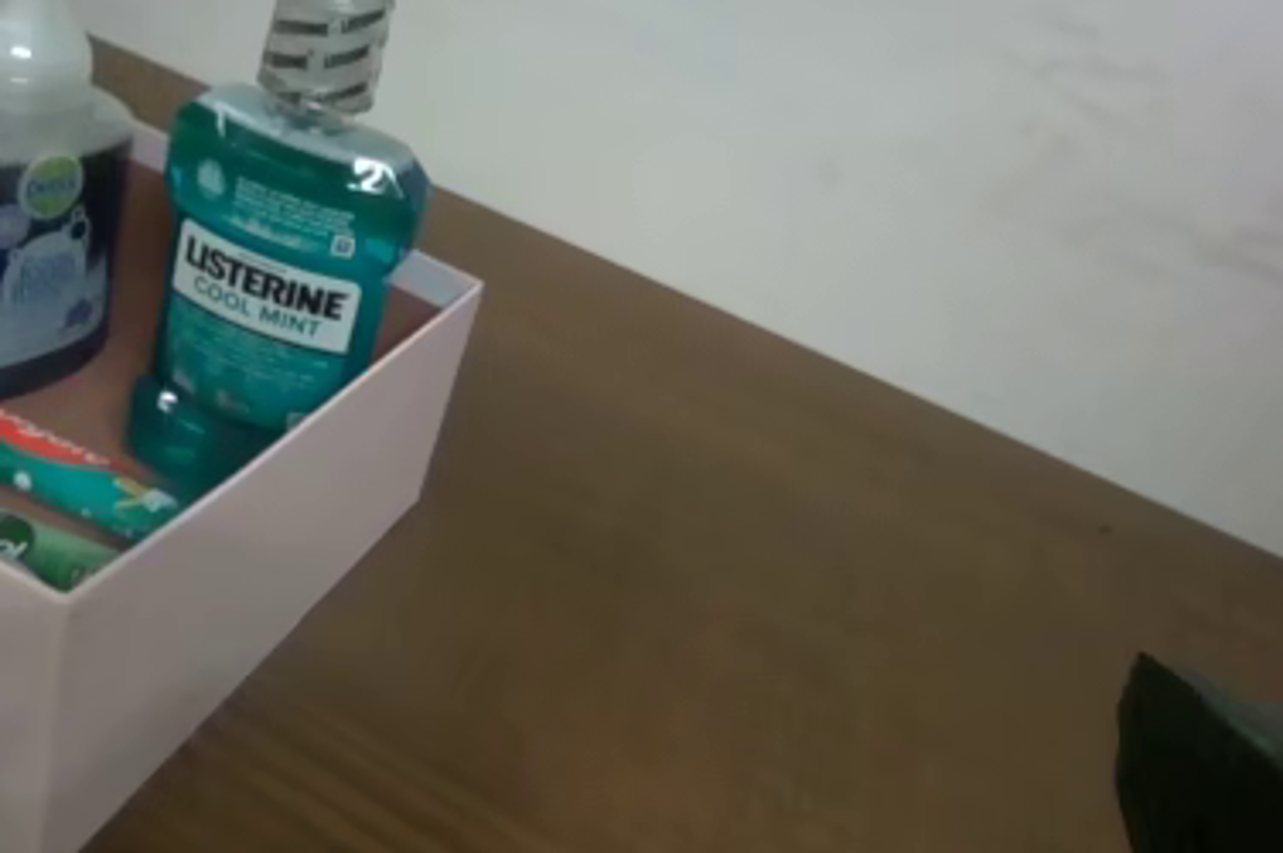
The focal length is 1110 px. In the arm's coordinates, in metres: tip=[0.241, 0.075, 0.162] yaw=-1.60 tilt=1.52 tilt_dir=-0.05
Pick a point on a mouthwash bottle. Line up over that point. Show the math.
Mouthwash bottle: pixel (274, 264)
Spot straight below the gripper: below the image
Gap right in the image ≈ -0.051 m
Gap up in the image ≈ 0.227 m
Image right, in the arm's axes = (cos(yaw), sin(yaw)) = (cos(-1.60), sin(-1.60)) = (-0.029, -1.000)
Image up, in the arm's axes = (-sin(yaw), cos(yaw)) = (1.000, -0.029)
Move = gap right * image right + gap up * image up = -0.051 * (-0.029, -1.000) + 0.227 * (1.000, -0.029) = (0.228, 0.044) m
Goal = tip + move = (0.241, 0.075) + (0.228, 0.044) = (0.469, 0.119) m
Length of the move = sqrt(0.228^2 + 0.044^2) = 0.232 m
Lined up to begin with (within 0.02 m)? 0.232 >= 0.02, so no
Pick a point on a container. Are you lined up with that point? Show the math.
Container: pixel (264, 523)
Spot straight below the gripper: below the image
Gap right in the image ≈ -0.032 m
Gap up in the image ≈ 0.149 m
Image right, in the arm's axes = (cos(yaw), sin(yaw)) = (cos(-1.60), sin(-1.60)) = (-0.029, -1.000)
Image up, in the arm's axes = (-sin(yaw), cos(yaw)) = (1.000, -0.029)
Move = gap right * image right + gap up * image up = -0.032 * (-0.029, -1.000) + 0.149 * (1.000, -0.029) = (0.150, 0.028) m
Goal = tip + move = (0.241, 0.075) + (0.150, 0.028) = (0.391, 0.103) m
Length of the move = sqrt(0.150^2 + 0.028^2) = 0.153 m
Lined up (within 0.02 m)? 0.153 >= 0.02, so no
